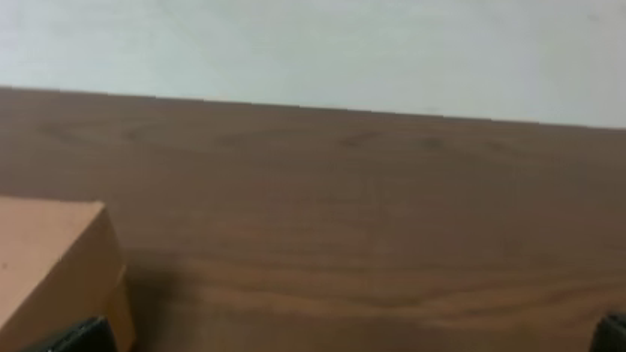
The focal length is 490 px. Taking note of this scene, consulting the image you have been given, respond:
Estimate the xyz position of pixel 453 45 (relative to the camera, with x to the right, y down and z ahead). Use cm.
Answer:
(16.4, -15.2, 55.8)

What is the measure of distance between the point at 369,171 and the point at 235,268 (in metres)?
0.185

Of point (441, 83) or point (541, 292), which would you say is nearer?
point (541, 292)

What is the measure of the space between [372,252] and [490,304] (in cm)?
9.6

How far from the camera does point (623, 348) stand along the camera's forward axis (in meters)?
0.081

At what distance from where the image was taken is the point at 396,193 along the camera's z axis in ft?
1.491

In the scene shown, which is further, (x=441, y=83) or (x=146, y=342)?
(x=441, y=83)

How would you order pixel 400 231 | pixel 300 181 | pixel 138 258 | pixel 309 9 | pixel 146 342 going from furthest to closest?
pixel 309 9 > pixel 300 181 > pixel 400 231 > pixel 138 258 > pixel 146 342

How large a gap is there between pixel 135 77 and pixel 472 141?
410 mm

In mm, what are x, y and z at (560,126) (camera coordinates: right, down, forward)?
(317, -63, 601)

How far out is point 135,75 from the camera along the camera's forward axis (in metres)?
0.600

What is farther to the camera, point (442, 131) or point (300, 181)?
point (442, 131)

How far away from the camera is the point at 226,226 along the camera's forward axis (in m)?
0.405

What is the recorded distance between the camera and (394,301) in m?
0.336

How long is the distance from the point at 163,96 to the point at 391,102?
0.930ft

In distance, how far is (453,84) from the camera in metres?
0.585

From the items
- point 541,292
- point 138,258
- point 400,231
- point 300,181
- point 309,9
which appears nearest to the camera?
point 541,292

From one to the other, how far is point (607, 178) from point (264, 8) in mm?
412

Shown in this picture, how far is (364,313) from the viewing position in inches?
12.83

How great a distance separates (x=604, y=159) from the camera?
52.7cm

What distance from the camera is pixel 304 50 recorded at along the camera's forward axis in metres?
0.566

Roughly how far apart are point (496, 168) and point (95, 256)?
1.312ft

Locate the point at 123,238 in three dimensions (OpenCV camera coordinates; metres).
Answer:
(-0.147, 0.049, 0.389)
